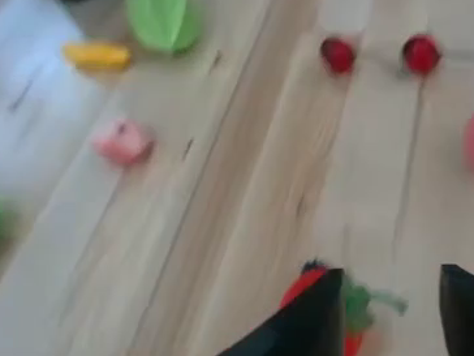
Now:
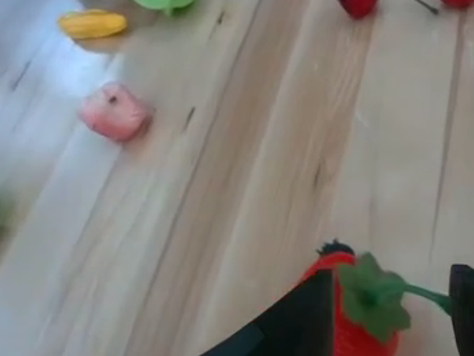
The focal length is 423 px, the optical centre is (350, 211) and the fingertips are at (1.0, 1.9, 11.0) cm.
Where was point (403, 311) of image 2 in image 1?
[367, 315]
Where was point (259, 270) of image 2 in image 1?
[250, 282]
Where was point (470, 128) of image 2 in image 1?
[425, 173]
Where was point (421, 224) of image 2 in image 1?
[384, 247]
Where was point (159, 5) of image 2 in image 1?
[162, 46]
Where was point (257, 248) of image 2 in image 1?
[248, 264]
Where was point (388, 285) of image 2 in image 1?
[359, 294]
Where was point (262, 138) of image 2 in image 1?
[253, 171]
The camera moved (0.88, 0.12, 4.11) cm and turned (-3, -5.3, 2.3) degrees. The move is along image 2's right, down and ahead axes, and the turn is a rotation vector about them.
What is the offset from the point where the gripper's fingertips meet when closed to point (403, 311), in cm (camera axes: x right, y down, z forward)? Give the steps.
Same point in image 1: (367, 315)
Lens distortion: small
Corrected for the turn = (367, 315) rotated by (3, 5.3, -2.3) degrees = (410, 291)
Disparity in y = 291 − 311 = -20 px
Pixels from centre = 291 − 211 = 80 px
Depth = (focal length × move down − pixels from centre × move ahead) / disparity = (423 × 0.12 − 80 × 4.11) / (-20) = (50.76 − 328.8) / (-20) = -278.04 / (-20) = 13.9 cm
Right of the camera = (x − centre x) × depth / focal length = (403 − 350) × 13.9 / 423 = 1.7 cm
Down from the camera = (y − centre y) × depth / focal length = (311 − 211) × 13.9 / 423 = 3.3 cm
From the fingertips = (right, down, depth) − fingertips = (1.7, 3.3, 13.9) − (1.0, 1.9, 11.0) = (0.7, 1.4, 2.9) cm
If I closed now, would that point be between the fingertips? no
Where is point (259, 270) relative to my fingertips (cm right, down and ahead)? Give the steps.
Same point in image 1: (250, 282)
Lens distortion: small
Corrected for the turn = (250, 282) rotated by (3, 5.3, -2.3) degrees = (294, 261)
Disparity in x = 294 − 259 = 35 px
Pixels from centre = 294 − 350 = -56 px
Depth = (focal length × move right − pixels from centre × move ahead) / disparity = (423 × 0.88 − (-56) × 4.11) / 35 = (372.24 − (-230.16)) / 35 = 602.4 / 35 = 17.2 cm
Right of the camera = (x − centre x) × depth / focal length = (259 − 350) × 17.2 / 423 = -3.7 cm
Down from the camera = (y − centre y) × depth / focal length = (270 − 211) × 17.2 / 423 = 2.4 cm
From the fingertips = (right, down, depth) − fingertips = (-3.7, 2.4, 17.2) − (1.0, 1.9, 11.0) = (-4.7, 0.5, 6.2) cm
If I closed now, would that point be between the fingertips? no
